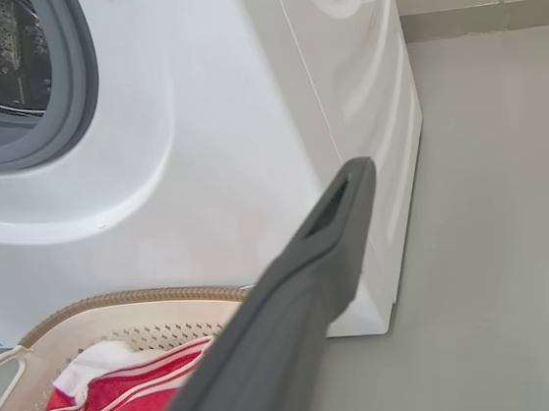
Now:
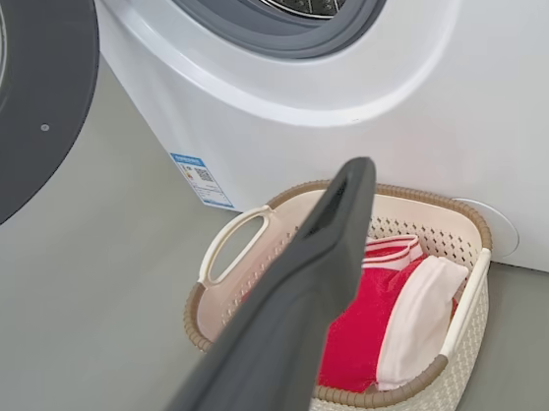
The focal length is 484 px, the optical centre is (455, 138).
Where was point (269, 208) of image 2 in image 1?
[23, 348]
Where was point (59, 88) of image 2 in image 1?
out of view
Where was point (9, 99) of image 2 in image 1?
out of view
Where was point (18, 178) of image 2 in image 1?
out of view
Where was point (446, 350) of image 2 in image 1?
out of view
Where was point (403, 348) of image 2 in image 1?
out of view
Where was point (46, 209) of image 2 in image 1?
out of view
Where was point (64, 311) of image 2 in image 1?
out of view
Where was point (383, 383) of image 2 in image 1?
out of view
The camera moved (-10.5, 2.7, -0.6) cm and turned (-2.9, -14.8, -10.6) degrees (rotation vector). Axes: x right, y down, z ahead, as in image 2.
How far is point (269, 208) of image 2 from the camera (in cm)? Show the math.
In image 1: (23, 348)
Lens distortion: too large to triangulate
Depth by eye ~ 59.6 cm
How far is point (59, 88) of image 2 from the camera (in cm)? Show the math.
In image 1: out of view, so can't triangulate
Depth by eye ~ 51.9 cm
